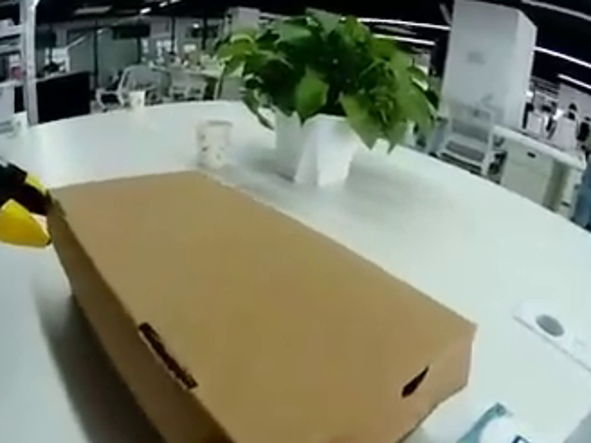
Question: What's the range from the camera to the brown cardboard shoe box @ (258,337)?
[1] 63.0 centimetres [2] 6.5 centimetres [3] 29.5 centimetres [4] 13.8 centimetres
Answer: 4

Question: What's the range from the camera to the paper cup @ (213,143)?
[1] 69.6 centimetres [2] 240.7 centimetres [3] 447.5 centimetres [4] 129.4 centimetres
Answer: 1

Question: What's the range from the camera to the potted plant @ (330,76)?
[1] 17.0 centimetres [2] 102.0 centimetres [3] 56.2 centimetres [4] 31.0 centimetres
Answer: 3

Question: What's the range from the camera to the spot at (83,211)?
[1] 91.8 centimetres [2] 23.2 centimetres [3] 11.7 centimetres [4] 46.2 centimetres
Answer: 2

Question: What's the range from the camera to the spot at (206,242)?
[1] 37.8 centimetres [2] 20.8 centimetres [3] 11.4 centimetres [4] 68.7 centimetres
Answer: 2

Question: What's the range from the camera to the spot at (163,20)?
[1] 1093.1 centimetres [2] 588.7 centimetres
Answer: 2

